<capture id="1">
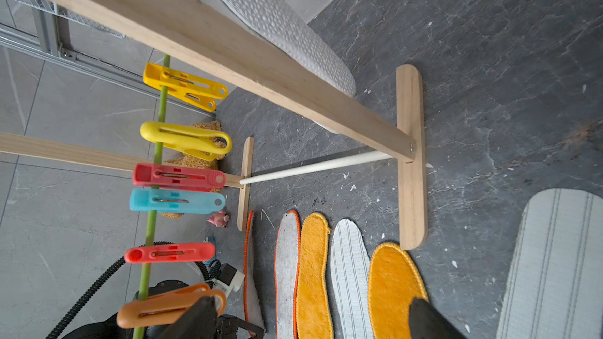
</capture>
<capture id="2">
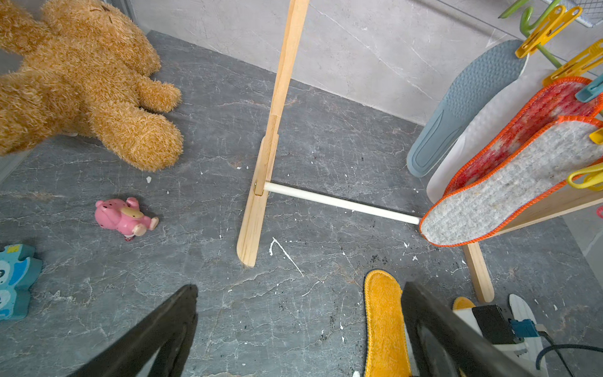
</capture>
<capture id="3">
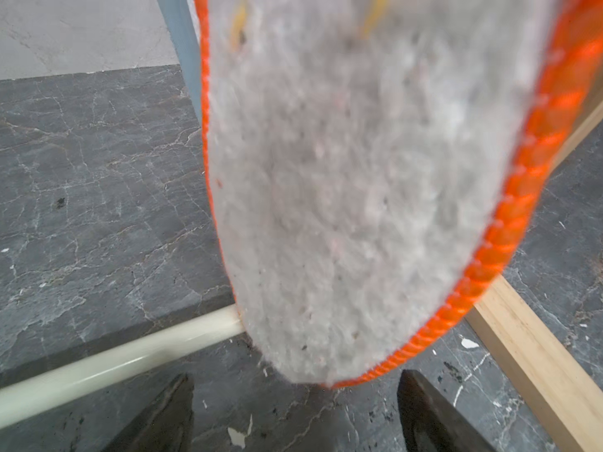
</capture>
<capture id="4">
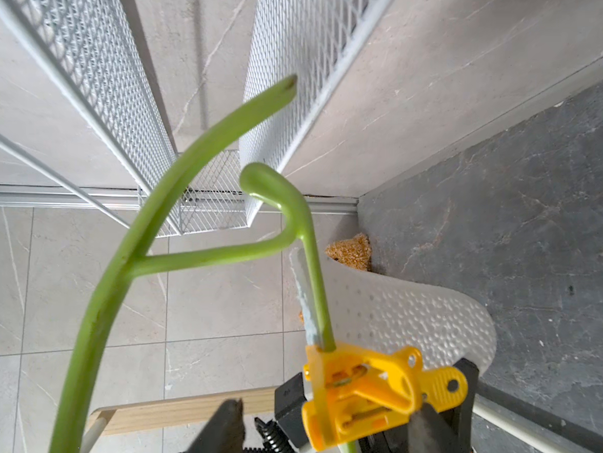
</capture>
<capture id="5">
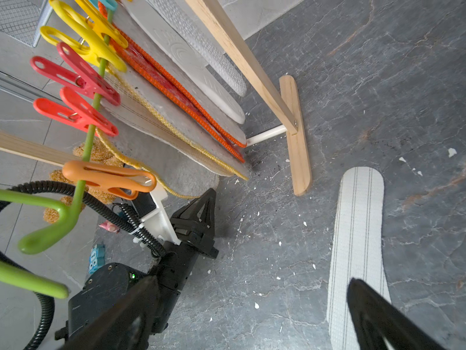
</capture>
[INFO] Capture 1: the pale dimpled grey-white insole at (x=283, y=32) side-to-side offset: 4 centimeters to the left
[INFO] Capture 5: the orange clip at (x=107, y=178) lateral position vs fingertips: 11 centimeters to the left
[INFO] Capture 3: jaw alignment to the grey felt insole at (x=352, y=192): 1 centimeter to the right, 7 centimeters up
